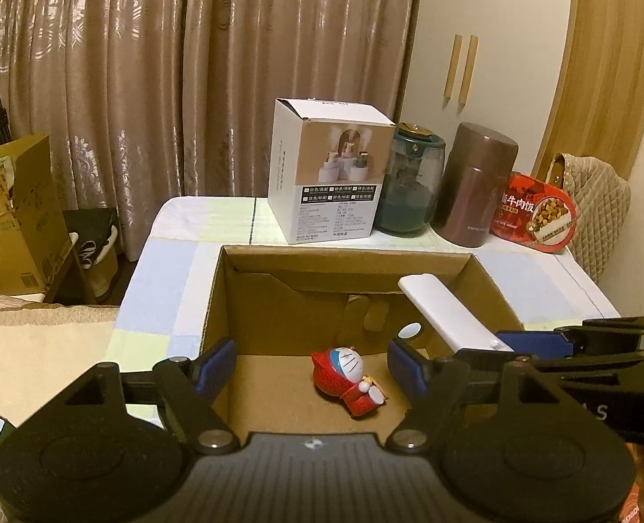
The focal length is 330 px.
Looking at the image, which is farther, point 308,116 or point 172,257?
point 172,257

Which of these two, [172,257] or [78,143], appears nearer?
[172,257]

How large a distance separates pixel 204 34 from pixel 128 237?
3.274ft

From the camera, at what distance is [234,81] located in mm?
1104

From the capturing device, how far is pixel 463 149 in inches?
18.54

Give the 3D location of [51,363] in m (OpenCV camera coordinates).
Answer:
(-0.568, 0.216, 0.498)

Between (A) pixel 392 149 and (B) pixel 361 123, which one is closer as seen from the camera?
(B) pixel 361 123

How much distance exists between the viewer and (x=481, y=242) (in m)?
0.539

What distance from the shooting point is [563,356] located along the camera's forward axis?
0.153 metres

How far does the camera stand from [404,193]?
1.578 feet

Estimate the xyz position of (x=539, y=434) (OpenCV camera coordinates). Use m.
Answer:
(0.047, 0.037, 0.052)

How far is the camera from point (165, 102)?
1.108 metres

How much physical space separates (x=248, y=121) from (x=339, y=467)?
135.5 centimetres

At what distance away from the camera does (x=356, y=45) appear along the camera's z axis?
110.6cm

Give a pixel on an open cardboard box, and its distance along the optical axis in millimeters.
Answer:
[344,259], 250 millimeters

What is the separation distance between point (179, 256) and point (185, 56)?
3.225 ft

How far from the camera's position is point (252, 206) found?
1.766 feet

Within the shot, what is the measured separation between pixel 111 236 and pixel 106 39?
2.806ft
